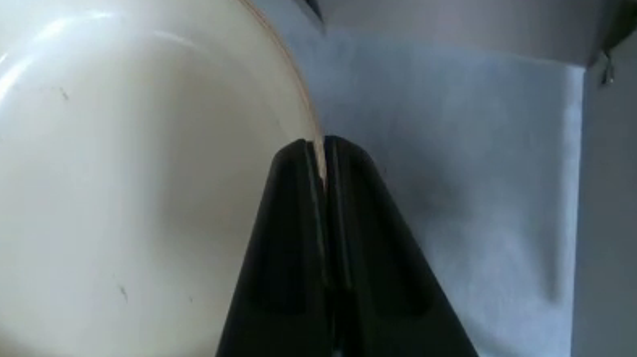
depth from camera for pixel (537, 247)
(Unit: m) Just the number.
0.841
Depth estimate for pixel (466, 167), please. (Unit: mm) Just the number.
864
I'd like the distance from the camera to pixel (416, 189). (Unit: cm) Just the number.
88.6
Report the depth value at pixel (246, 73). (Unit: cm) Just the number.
14.7
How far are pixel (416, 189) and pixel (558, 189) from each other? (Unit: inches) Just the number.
8.3
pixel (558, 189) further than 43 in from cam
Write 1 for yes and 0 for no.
0
